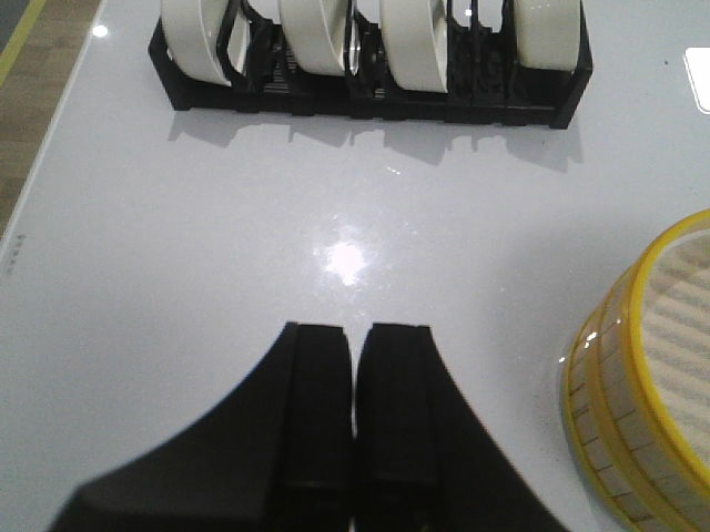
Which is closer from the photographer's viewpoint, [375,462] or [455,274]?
[375,462]

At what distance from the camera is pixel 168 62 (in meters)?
0.518

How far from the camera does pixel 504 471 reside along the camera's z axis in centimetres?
7.5

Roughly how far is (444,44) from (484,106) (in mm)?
74

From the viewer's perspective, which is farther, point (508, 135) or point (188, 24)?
point (508, 135)

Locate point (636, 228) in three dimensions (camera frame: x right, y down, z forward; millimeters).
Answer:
(246, -11, 482)

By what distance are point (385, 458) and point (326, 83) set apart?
19.78 inches

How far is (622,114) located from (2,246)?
598mm

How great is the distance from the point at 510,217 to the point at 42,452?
1.372 feet

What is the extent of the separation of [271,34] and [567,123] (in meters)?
0.316

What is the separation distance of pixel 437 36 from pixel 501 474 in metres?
0.489

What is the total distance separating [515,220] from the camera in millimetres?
490

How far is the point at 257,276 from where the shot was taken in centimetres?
46.6

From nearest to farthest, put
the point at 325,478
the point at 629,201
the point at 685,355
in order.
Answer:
the point at 325,478 → the point at 685,355 → the point at 629,201

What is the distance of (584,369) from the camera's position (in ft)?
1.240

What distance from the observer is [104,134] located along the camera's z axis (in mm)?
550

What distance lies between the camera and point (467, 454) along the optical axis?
7.8 centimetres

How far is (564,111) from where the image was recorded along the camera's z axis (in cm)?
51.7

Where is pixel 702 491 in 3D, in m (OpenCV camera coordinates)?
(0.172, 0.124, 0.270)

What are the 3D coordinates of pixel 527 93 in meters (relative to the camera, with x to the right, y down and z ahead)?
(0.166, -0.143, 0.528)

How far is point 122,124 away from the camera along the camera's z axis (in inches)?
21.88

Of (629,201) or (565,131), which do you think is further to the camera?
(565,131)

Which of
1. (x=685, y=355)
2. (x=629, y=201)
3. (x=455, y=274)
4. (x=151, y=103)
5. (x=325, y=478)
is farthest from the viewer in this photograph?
(x=151, y=103)
